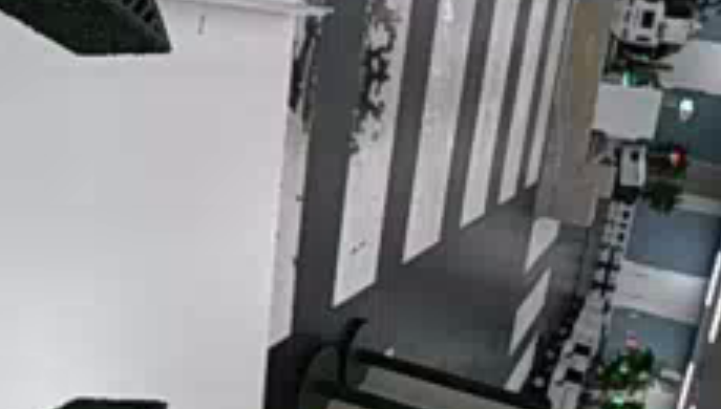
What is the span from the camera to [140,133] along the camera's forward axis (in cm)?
51.4

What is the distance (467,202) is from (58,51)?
3.963 metres

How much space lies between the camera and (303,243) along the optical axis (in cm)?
241.1

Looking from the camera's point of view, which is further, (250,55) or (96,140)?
(250,55)

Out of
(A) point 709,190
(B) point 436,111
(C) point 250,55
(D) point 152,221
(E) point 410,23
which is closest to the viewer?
(D) point 152,221

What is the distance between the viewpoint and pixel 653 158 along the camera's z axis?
12779 mm

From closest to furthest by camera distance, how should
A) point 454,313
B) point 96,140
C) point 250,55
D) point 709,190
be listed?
point 96,140 < point 250,55 < point 454,313 < point 709,190

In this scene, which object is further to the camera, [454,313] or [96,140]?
[454,313]

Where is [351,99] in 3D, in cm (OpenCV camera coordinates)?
(-2.8, -38.3, 251.1)

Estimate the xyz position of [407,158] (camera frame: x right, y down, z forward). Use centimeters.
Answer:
(22.5, -21.0, 316.9)

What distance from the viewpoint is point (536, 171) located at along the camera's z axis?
6210 millimetres

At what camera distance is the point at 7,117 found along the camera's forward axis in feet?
1.363

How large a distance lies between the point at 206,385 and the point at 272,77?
0.299 m

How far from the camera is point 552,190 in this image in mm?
6599

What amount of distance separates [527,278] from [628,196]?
6974 mm

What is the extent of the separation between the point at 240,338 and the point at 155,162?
233mm

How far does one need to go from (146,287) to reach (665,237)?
13640 mm

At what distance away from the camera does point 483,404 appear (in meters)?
3.159

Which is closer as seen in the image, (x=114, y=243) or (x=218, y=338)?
(x=114, y=243)

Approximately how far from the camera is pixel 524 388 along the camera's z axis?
8.749 meters

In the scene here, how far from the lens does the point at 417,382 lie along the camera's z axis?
3282 mm

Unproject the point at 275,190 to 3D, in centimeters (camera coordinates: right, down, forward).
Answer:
(-8.4, -1.4, 69.9)

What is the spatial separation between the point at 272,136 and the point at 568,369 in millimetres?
9743
